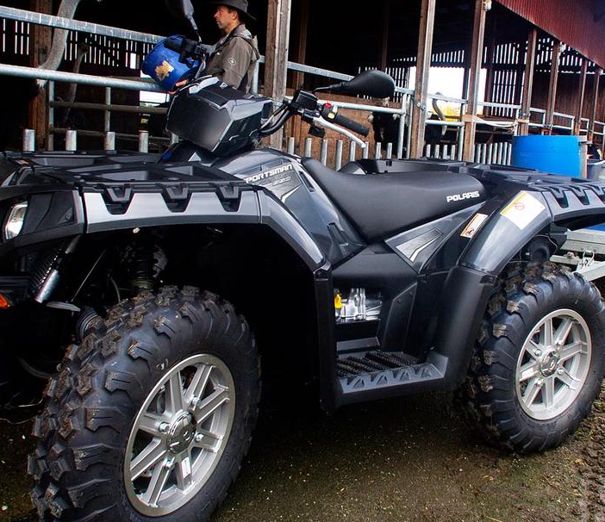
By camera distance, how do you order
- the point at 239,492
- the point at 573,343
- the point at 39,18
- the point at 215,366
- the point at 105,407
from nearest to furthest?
the point at 105,407
the point at 215,366
the point at 239,492
the point at 573,343
the point at 39,18

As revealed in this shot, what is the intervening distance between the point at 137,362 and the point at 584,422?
2451 millimetres

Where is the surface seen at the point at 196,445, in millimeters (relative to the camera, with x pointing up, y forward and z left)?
(-592, 2193, 341)

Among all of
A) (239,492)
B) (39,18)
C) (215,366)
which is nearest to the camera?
(215,366)

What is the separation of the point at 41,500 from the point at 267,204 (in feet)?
3.46

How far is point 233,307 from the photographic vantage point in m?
2.21

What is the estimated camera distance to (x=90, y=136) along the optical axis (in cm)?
902

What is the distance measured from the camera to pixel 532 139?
21.6 ft

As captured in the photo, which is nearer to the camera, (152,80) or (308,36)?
(152,80)

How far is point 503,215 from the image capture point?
289 cm

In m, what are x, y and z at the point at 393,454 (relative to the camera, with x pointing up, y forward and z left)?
(-0.83, 2.96, -0.39)

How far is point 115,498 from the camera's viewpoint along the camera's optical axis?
73.0 inches

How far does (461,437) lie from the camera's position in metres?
3.18

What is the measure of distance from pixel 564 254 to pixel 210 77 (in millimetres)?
3946

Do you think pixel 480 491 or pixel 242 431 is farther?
pixel 480 491

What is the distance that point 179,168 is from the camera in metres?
2.24

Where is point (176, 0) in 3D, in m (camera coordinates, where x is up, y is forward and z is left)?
(1.02, 2.67, 0.50)

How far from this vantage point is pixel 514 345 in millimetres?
2806

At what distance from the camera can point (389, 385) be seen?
2.58m

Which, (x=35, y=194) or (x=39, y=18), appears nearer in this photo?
(x=35, y=194)

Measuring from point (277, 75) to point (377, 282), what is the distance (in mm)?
4169

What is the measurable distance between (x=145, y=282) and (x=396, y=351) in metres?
1.13

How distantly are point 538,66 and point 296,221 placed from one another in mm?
21589
